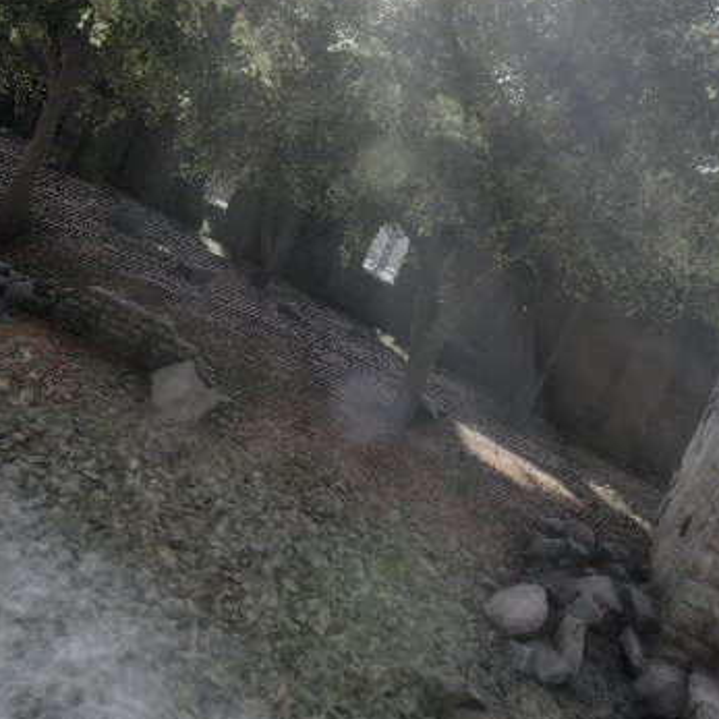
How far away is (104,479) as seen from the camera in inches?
376

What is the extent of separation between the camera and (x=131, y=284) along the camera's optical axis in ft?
49.6

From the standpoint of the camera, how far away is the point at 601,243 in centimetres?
1104

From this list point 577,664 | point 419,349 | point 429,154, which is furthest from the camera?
point 419,349

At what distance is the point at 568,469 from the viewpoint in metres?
18.0

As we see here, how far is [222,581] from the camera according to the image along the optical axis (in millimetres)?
8819

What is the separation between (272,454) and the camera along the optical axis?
11438mm

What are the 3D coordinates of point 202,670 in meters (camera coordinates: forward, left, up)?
(7.69, 1.67, -3.26)

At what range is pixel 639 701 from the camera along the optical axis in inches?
376

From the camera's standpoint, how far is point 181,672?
7.58m

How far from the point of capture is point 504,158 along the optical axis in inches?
479

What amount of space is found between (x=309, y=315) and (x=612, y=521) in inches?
425

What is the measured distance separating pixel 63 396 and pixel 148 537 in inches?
123

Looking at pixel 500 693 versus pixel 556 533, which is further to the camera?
pixel 556 533

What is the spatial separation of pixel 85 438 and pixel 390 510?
489 cm

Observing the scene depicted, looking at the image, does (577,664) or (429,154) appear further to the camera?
(429,154)

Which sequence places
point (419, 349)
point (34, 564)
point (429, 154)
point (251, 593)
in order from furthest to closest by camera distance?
point (419, 349) > point (429, 154) > point (251, 593) > point (34, 564)

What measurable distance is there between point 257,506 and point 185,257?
12491mm

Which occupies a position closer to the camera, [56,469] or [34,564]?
[34,564]

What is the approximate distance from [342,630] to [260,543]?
5.22 feet

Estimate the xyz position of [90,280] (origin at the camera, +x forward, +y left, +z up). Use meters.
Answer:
(14.44, 5.83, 1.78)

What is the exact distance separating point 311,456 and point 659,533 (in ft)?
25.0

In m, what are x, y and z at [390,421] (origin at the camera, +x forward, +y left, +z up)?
(14.28, -0.67, -1.22)
